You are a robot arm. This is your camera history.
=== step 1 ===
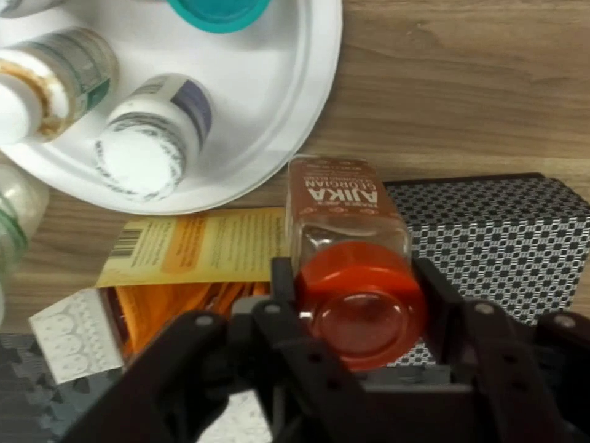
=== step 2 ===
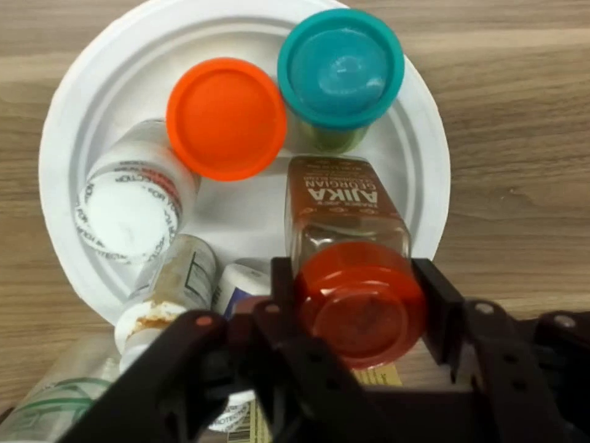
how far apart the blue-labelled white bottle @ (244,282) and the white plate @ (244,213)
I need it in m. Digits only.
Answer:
0.040
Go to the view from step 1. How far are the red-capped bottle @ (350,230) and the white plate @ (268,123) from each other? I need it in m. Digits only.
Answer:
0.129
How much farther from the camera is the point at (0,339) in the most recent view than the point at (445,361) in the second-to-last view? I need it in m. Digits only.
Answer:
0.153
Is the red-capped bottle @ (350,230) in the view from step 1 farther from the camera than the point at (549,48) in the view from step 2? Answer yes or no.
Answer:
no
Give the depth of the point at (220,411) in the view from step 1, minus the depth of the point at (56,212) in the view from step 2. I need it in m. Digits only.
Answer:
-0.119
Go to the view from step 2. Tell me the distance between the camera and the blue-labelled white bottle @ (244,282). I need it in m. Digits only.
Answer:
0.259
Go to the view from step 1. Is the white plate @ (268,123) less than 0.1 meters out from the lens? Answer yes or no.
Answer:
no
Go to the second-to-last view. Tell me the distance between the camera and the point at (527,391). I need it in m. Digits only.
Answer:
0.089
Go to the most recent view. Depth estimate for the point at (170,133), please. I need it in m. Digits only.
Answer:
0.182
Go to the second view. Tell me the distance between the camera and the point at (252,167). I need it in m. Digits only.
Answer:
0.196
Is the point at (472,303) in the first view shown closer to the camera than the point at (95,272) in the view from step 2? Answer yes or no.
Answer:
yes
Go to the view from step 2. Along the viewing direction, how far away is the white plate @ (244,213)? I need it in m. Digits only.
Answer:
0.264
